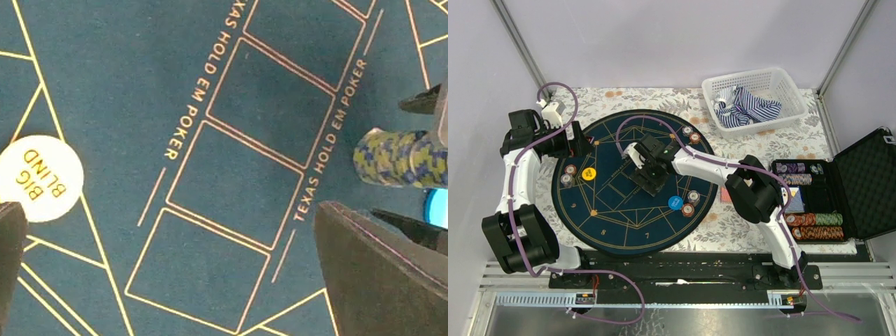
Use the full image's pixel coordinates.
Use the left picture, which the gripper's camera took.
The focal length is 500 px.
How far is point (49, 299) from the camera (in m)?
0.30
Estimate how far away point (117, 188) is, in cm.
31.1
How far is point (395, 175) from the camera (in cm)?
34.1
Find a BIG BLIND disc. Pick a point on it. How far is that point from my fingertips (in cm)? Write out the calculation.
Where the fingertips would meet: pixel (171, 207), depth ≈ 14.9 cm
BIG BLIND disc: pixel (38, 180), depth ≈ 28.8 cm
Ahead = object depth - fingertip depth = 28.8 - 14.9 = 13.9 cm
Right of the fingertips ≈ -7.9 cm
Down from the fingertips ≈ 0.2 cm
Total distance = √(ahead² + right² + down²) = √(13.9² + (-7.9)² + 0.2²) = 16.0 cm
